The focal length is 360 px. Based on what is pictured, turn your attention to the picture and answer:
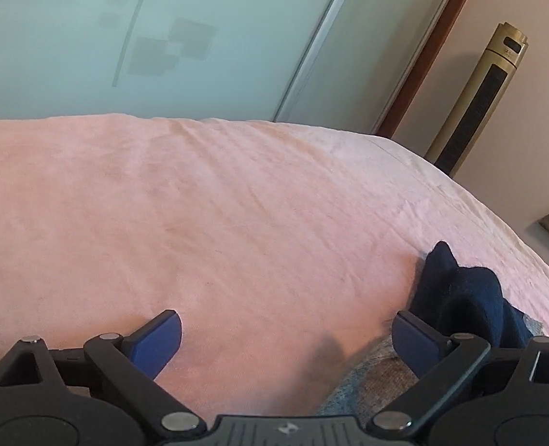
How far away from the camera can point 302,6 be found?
64.2 centimetres

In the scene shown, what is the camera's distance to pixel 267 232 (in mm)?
218

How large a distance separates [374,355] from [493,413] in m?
0.114

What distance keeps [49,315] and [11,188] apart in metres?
0.084

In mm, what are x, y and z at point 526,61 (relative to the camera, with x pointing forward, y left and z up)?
(998, -911, 600)

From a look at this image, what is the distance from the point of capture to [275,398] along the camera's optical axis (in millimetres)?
128

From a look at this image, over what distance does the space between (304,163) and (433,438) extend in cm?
29.8

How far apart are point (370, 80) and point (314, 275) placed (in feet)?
3.483

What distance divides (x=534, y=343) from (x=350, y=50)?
3.191 ft

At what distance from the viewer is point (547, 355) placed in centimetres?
7.2

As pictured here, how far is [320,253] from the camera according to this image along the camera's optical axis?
0.224 m

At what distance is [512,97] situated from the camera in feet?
3.469

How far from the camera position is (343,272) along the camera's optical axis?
21.9 cm

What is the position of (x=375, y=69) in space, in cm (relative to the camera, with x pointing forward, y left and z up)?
(107.3, -32.2, 49.7)

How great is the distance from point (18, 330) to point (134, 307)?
49 mm

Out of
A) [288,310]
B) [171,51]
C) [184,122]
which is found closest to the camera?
[288,310]

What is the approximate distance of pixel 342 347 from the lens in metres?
0.166

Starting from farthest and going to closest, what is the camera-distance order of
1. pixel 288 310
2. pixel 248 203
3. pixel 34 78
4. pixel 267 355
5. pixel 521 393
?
pixel 34 78, pixel 248 203, pixel 288 310, pixel 267 355, pixel 521 393

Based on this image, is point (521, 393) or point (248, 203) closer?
point (521, 393)

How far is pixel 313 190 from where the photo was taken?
0.295 metres

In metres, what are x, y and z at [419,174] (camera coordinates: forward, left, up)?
(0.515, -0.218, 0.073)

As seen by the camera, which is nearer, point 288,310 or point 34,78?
point 288,310

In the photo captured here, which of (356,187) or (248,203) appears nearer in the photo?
(248,203)
